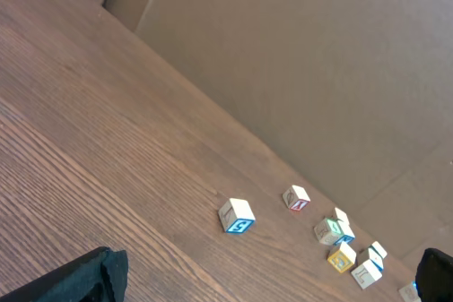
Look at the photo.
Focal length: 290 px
Suppose a pointer is wrongly resting on the cream cube near (235, 213) instead of the smooth butterfly cube near (343, 254). To fix it, should it slide left or right in the picture?
Right.
Does nudging the smooth butterfly cube near (343, 254) on its left side, as the camera sees it, move it closer or farther, relative to the cream cube near (235, 213)?
Farther.
